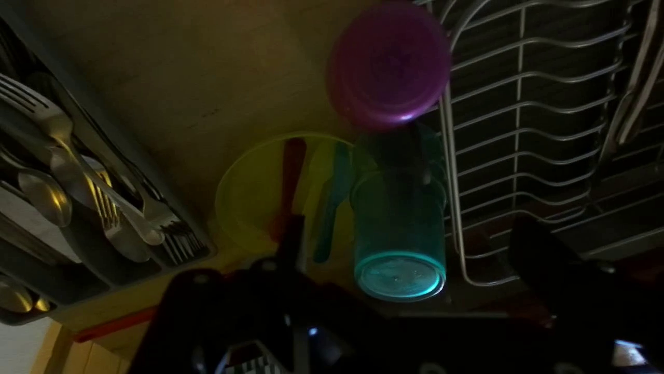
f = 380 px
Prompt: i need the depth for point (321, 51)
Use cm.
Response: It's roughly 33 cm from the lens.

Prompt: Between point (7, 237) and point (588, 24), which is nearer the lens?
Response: The closer one is point (588, 24).

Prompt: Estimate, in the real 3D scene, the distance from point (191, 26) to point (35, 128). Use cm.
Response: That's roughly 15 cm.

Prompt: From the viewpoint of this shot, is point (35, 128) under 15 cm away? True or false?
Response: false

